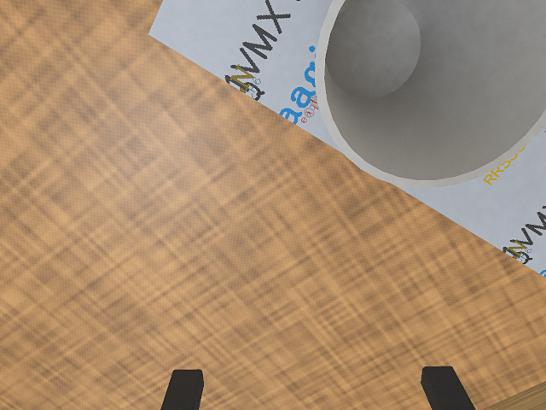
How much more forward travel do the fingers need to be level with the cup at pixel (432, 85)? -> roughly 91 mm
if the hand moves 200 mm straight ahead, does it still fall short of pixel (377, 197)
Return a boolean. -> false
Along the line the hand is pointing, how far ahead of the fingertips does pixel (95, 78) lie? -> roughly 118 mm
how much to nudge the hand left or right for the cup at pixel (432, 85) -> 62 mm right
The gripper tips — how far from pixel (201, 296)? -> roughly 151 mm
wrist view, fingers at the cup at pixel (432, 85), up or down? -> up
